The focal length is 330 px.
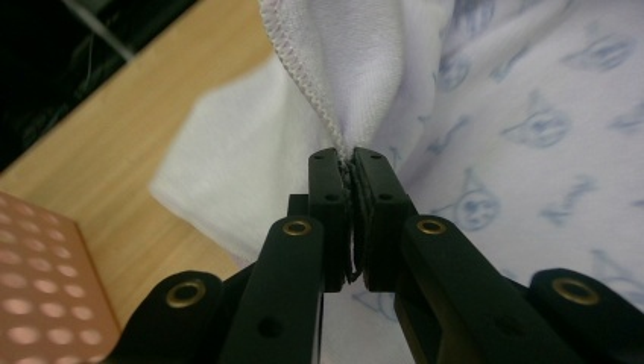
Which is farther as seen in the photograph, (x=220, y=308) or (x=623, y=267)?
(x=623, y=267)

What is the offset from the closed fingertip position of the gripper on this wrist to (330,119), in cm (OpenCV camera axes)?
(-0.7, -2.4, 0.5)

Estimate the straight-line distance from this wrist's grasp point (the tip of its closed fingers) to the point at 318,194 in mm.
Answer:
26

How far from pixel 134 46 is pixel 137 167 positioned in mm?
1438

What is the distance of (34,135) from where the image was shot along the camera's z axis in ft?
4.637

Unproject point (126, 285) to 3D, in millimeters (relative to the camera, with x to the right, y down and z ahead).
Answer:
(-120, 64, 200)

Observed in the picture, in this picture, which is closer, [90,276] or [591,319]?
[591,319]

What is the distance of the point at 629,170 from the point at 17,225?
1.041 ft

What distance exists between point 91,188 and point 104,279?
0.077 m

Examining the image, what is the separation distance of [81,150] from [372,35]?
258mm

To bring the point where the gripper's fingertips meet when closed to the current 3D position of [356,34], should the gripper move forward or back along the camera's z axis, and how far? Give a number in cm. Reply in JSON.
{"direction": "forward", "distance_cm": 2.1}

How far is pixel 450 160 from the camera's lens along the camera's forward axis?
17.1 centimetres

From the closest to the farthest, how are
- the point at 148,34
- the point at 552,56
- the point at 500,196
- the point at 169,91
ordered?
the point at 500,196 < the point at 552,56 < the point at 169,91 < the point at 148,34

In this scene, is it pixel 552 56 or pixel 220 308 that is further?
pixel 552 56

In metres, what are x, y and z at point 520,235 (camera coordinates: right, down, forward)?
(0.090, 0.025, 0.150)

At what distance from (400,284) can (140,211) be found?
0.656 feet

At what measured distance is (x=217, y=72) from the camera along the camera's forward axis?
0.850 feet

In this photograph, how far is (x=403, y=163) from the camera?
0.552ft

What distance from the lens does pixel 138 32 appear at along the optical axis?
1.426 meters

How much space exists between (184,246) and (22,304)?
75 millimetres

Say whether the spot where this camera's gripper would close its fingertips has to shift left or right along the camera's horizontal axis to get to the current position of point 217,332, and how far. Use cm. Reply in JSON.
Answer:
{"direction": "left", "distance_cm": 2.8}

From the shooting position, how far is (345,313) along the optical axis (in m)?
0.153

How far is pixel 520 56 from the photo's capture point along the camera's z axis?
0.186 meters

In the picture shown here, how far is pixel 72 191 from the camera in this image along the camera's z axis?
25.0 cm

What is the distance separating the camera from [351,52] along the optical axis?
132 mm

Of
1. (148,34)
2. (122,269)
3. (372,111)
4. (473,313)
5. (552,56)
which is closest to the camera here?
(473,313)

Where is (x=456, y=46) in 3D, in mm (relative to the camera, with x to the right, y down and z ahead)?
(80, -81, 196)
